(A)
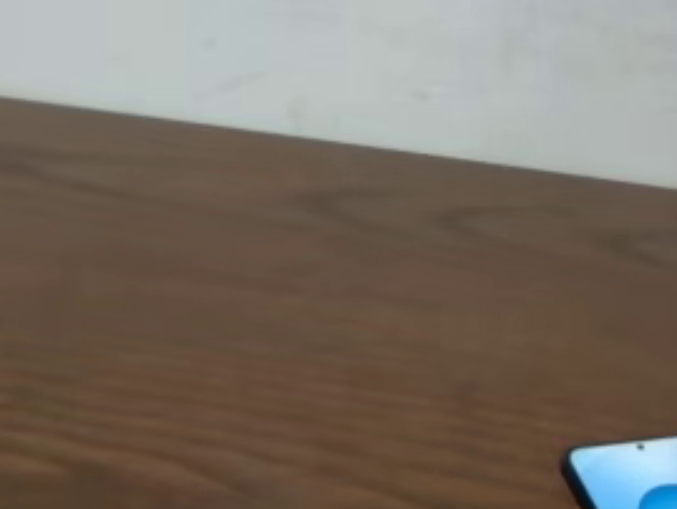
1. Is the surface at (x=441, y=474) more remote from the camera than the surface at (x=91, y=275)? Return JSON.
{"result": false}
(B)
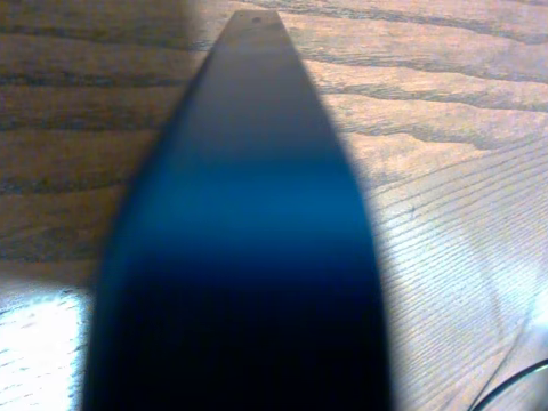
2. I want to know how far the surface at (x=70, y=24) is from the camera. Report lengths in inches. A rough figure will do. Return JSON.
{"result_in": 3}
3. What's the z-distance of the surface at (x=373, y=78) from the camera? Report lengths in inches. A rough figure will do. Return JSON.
{"result_in": 5}
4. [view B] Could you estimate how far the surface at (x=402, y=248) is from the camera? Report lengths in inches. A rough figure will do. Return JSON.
{"result_in": 7}
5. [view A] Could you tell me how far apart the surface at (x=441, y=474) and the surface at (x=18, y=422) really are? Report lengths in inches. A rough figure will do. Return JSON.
{"result_in": 7}
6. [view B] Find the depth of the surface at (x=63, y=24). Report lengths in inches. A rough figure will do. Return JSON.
{"result_in": 3}
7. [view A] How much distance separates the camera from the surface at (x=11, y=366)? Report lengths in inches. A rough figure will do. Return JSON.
{"result_in": 14}
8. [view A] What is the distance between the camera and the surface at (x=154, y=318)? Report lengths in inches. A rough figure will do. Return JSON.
{"result_in": 16}
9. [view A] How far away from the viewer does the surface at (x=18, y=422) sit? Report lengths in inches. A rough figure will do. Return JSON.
{"result_in": 13}
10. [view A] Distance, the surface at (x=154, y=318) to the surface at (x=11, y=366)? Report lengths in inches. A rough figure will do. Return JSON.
{"result_in": 3}
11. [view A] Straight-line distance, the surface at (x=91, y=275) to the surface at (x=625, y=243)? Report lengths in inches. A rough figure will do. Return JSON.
{"result_in": 13}
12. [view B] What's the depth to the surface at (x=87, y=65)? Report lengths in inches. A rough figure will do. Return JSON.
{"result_in": 3}
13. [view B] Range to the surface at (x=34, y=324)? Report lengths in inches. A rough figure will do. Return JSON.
{"result_in": 4}
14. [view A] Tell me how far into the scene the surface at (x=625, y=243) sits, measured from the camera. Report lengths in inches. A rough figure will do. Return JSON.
{"result_in": 21}
